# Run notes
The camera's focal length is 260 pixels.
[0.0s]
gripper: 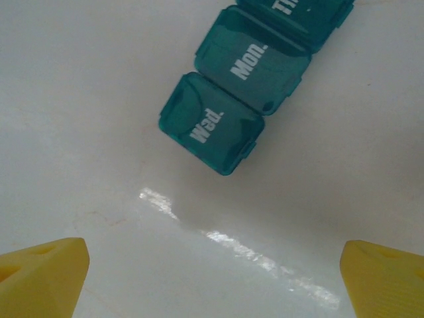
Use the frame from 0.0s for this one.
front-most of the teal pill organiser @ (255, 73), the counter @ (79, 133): teal pill organiser
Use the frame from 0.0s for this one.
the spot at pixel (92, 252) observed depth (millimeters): 153
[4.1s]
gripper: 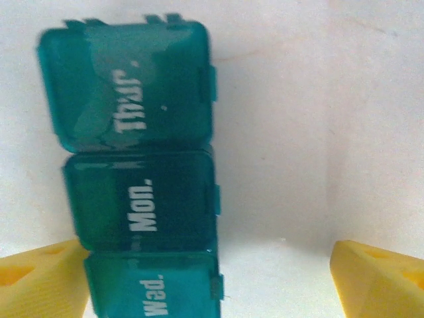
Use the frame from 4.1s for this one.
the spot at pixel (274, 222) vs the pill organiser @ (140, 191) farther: spot at pixel (274, 222)
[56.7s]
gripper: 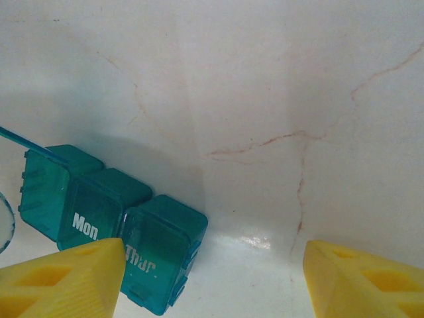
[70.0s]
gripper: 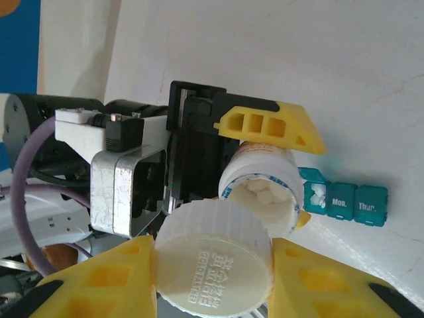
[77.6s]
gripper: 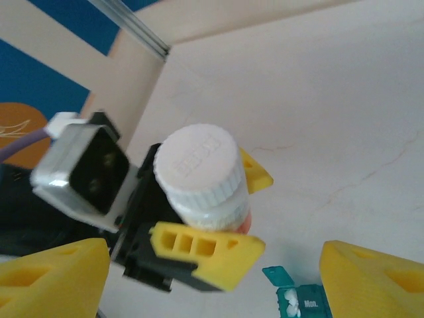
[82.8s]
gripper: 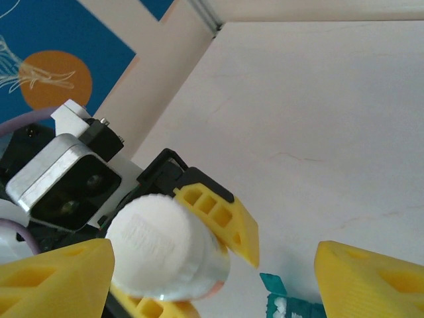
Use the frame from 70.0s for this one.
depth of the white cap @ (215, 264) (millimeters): 79
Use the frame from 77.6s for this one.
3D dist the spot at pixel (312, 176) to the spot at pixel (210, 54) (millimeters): 421
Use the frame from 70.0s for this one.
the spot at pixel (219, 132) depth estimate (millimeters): 159
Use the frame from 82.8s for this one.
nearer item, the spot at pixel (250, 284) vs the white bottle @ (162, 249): white bottle @ (162, 249)
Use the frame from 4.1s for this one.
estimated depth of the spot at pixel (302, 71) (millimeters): 77
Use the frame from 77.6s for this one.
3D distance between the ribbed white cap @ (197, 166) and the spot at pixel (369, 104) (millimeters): 352
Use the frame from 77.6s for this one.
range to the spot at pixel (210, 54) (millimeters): 652
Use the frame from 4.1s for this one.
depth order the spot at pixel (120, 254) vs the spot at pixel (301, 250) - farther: spot at pixel (301, 250)
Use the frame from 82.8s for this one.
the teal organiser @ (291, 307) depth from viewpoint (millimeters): 326
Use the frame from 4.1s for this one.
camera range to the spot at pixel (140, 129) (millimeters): 64
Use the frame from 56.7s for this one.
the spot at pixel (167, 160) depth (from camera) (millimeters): 113
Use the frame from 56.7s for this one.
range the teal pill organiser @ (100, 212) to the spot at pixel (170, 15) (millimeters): 83
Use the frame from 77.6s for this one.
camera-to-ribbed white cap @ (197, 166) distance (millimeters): 118
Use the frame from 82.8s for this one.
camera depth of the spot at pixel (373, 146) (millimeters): 375
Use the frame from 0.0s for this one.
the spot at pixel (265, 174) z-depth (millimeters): 123
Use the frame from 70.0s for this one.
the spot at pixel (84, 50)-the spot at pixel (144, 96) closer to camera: spot at pixel (144, 96)
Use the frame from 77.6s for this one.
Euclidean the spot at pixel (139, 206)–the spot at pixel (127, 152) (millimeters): 576
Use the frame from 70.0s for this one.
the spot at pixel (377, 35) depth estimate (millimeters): 267
